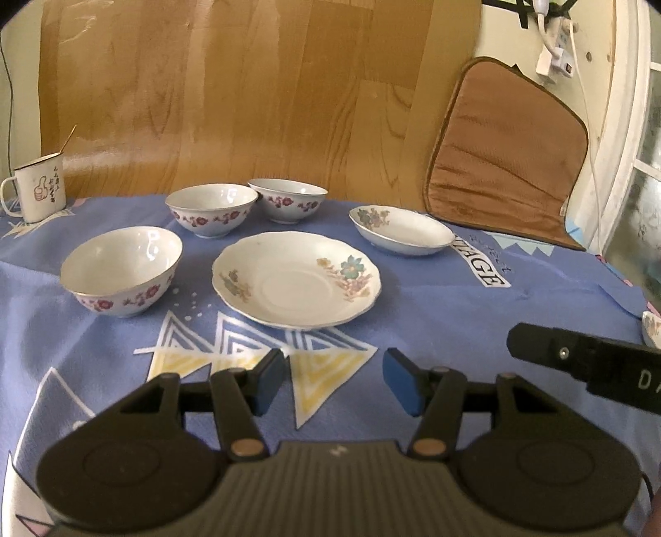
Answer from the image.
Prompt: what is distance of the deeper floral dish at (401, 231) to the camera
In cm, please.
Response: 35.5 centimeters

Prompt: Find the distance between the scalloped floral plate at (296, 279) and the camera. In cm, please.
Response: 23.5 centimeters

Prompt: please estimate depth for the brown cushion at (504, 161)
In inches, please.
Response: 18.5 inches

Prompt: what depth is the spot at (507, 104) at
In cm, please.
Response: 40.8 centimeters

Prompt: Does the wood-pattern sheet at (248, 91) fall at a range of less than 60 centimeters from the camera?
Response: Yes

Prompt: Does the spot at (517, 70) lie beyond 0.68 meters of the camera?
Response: No

